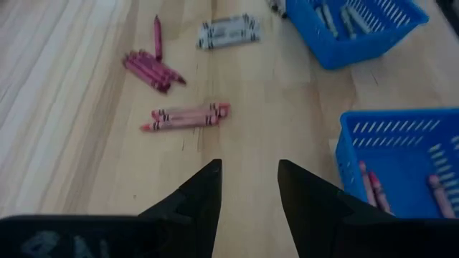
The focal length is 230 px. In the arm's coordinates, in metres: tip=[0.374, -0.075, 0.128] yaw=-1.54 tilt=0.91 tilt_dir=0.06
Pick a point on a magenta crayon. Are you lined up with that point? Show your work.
Magenta crayon: pixel (443, 203)
Spot straight below the gripper: (249, 223)
Offset right in the image ~ 0.175 m
Offset up in the image ~ 0.012 m
Image right, in the arm's axes = (cos(yaw), sin(yaw)) = (cos(-1.54), sin(-1.54)) = (0.031, -1.000)
Image up, in the arm's axes = (-sin(yaw), cos(yaw)) = (1.000, 0.031)
Move = offset right * image right + offset up * image up = 0.175 * (0.031, -1.000) + 0.012 * (1.000, 0.031) = (0.017, -0.175) m
Target = tip + move = (0.374, -0.075) + (0.017, -0.175) = (0.391, -0.250) m
Length of the move = sqrt(0.017**2 + (-0.175)**2) = 0.176 m
Lined up (within 0.02 m)? 0.176 >= 0.02, so no
